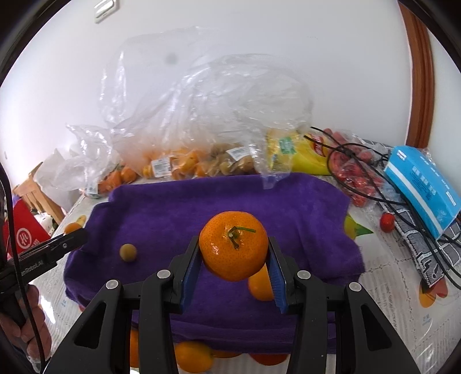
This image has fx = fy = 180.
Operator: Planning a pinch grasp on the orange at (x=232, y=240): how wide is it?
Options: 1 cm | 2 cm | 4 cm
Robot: 4 cm
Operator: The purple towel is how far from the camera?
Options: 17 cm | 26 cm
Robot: 26 cm
